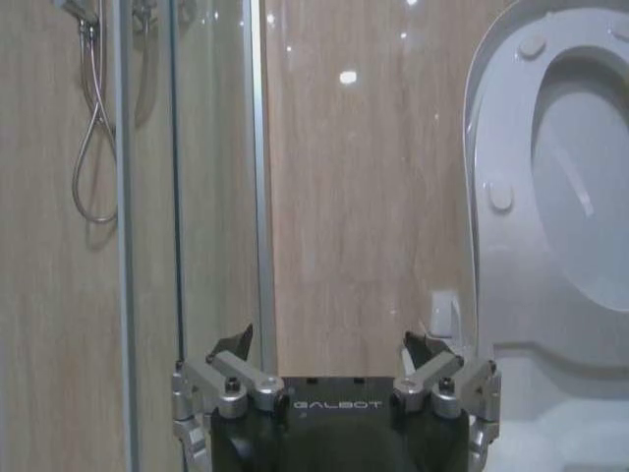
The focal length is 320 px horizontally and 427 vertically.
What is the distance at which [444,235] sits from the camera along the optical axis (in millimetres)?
795

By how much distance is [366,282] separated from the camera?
31.29 inches

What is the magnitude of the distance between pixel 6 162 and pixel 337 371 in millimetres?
1059

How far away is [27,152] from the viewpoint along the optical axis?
930 mm

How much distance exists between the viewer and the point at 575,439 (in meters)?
0.428

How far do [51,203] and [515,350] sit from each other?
3.809 feet

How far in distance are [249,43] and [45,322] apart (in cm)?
83.0

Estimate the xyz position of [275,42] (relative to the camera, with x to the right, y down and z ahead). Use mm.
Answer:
(-120, -409, 889)

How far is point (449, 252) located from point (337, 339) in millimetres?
321

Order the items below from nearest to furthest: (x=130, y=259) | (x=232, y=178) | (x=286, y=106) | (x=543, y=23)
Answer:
(x=130, y=259) → (x=543, y=23) → (x=232, y=178) → (x=286, y=106)

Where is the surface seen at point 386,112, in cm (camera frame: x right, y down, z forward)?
(17.5, -24.4, 82.6)

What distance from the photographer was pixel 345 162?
2.720 ft

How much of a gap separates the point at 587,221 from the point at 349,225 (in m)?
0.465

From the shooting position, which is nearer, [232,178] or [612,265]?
[612,265]

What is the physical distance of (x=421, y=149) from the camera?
2.648 feet

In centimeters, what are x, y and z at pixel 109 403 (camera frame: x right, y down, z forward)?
(-57.9, 34.2, 88.0)

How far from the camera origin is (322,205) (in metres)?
0.826

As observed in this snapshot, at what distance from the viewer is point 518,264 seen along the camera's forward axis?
425 millimetres

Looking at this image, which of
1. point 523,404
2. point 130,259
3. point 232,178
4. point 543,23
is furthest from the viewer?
point 232,178

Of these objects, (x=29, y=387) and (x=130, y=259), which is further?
(x=29, y=387)

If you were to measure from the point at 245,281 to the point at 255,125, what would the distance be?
0.298m

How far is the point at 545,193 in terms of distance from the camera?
510 mm

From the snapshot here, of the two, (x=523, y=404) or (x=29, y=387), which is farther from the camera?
(x=29, y=387)
